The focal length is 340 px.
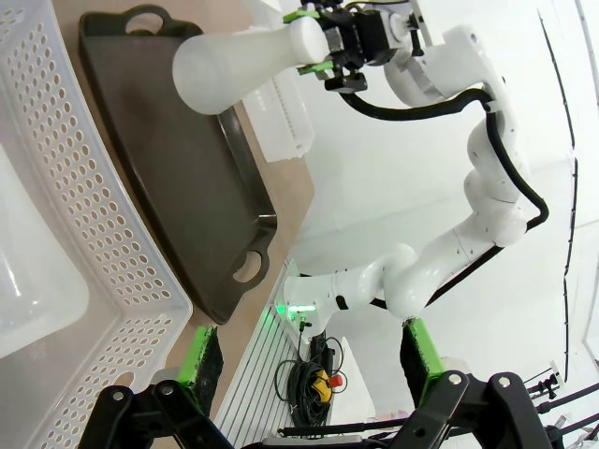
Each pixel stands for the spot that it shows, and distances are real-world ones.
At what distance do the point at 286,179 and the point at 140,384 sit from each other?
64.4 centimetres

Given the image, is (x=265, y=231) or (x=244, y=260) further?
(x=265, y=231)

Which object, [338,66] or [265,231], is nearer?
[338,66]

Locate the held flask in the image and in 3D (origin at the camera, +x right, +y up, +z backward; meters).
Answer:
(234, 60), at (-0.066, 0.173, -0.314)

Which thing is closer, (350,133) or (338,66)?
(338,66)

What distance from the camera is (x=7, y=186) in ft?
0.620

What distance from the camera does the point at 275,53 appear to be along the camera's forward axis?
306 mm

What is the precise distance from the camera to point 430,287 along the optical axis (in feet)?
2.802

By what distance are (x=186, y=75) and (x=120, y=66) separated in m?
0.093

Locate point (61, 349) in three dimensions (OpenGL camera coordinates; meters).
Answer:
(-0.186, -0.094, -0.207)

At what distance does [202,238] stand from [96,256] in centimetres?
18.3

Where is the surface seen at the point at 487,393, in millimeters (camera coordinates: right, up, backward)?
(59, -51, -86)

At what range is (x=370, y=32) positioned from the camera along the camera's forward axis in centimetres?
35.8

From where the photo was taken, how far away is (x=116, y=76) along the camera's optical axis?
0.321 metres

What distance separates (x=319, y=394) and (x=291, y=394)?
12.2 centimetres

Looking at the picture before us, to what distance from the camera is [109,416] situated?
77 millimetres

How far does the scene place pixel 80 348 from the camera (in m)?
0.225

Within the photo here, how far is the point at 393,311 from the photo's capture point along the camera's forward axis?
875 millimetres
